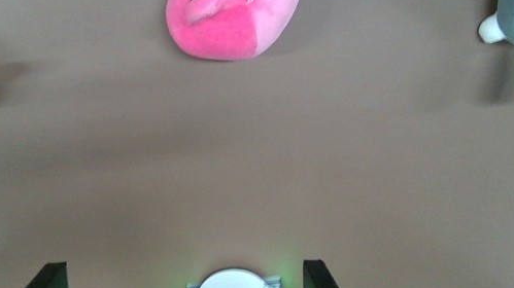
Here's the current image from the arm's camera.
Measure how far the pink toy at column 232, row 4 sits above or below the gripper's centerline in the wrist view. In metres, please. Leave out the unit. Count down as positive.
=> -0.163
On which side, left or right, of the fingers is the pink toy at column 232, row 4?
=> right
Project the fingertip-to-pink toy at column 232, row 4 vector onto the approach axis: how long is it (metres)? Leave out the unit.
=> 0.335
